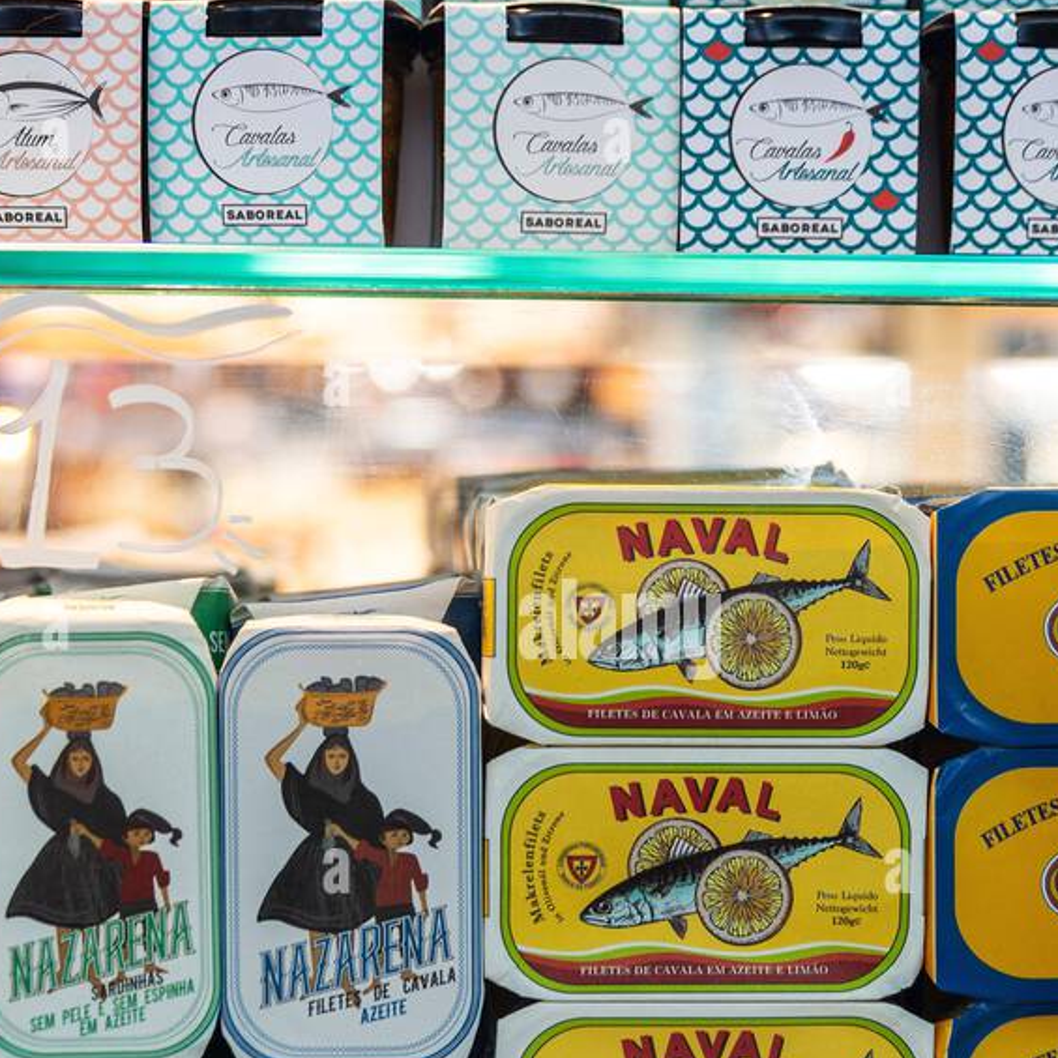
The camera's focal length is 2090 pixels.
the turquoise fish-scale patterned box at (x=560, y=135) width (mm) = 59
